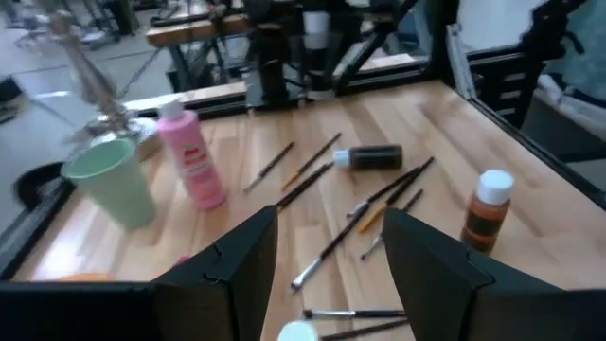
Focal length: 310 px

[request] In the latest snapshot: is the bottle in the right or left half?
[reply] Left
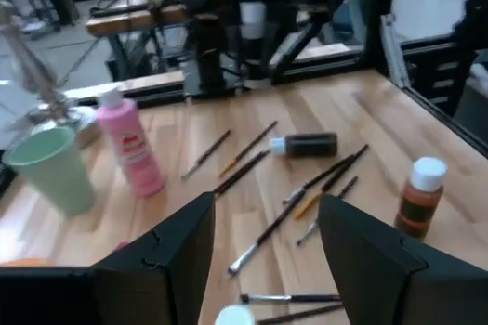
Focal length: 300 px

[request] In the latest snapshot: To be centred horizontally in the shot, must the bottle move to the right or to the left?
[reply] Right
